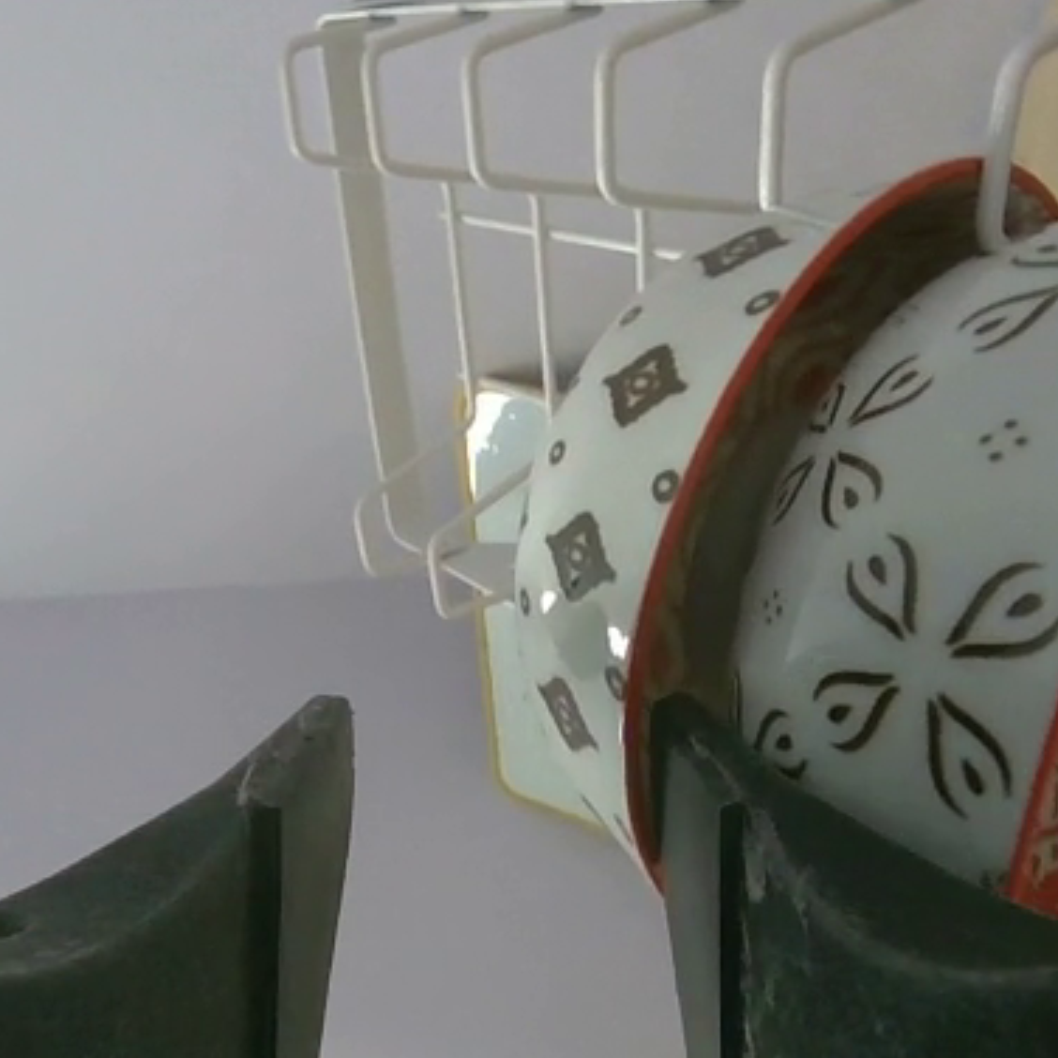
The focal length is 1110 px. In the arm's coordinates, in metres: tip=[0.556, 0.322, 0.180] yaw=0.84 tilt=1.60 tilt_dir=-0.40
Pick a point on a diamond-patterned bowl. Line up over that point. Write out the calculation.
Diamond-patterned bowl: pixel (620, 519)
Where the gripper would land: (553, 718)
Error right in the picture ≈ -0.024 m, after correcting for the viewing angle (in raw pixels, the point is right of the landing spot)
Error up in the picture ≈ -0.019 m, after correcting for the viewing angle (in raw pixels, the point is above the landing spot)
Picture right, in the arm's axes = (cos(yaw), sin(yaw)) = (cos(0.84), sin(0.84)) = (0.667, 0.745)
Picture up, in the arm's axes = (-sin(yaw), cos(yaw)) = (-0.745, 0.667)
Move = error right × picture right + error up × picture up = -0.024 × (0.667, 0.745) + (-0.019) × (-0.745, 0.667) = (-0.002, -0.031) m
Target = tip + move = (0.556, 0.322) + (-0.002, -0.031) = (0.554, 0.291) m
Length of the move = √((-0.002)² + (-0.031)²) = 0.031 m
Lined up already (within 0.02 m)? 0.031 ≥ 0.02, so no
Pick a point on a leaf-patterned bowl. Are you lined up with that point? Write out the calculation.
Leaf-patterned bowl: pixel (972, 564)
Where the gripper would land: (553, 718)
Error right in the picture ≈ -0.041 m, after correcting for the viewing angle (in raw pixels, the point is right of the landing spot)
Error up in the picture ≈ -0.004 m
Picture right, in the arm's axes = (cos(yaw), sin(yaw)) = (cos(0.84), sin(0.84)) = (0.667, 0.745)
Picture up, in the arm's axes = (-sin(yaw), cos(yaw)) = (-0.745, 0.667)
Move = error right × picture right + error up × picture up = -0.041 × (0.667, 0.745) + (-0.004) × (-0.745, 0.667) = (-0.024, -0.033) m
Target = tip + move = (0.556, 0.322) + (-0.024, -0.033) = (0.532, 0.289) m
Length of the move = √((-0.024)² + (-0.033)²) = 0.041 m
Lined up (within 0.02 m)? 0.041 ≥ 0.02, so no
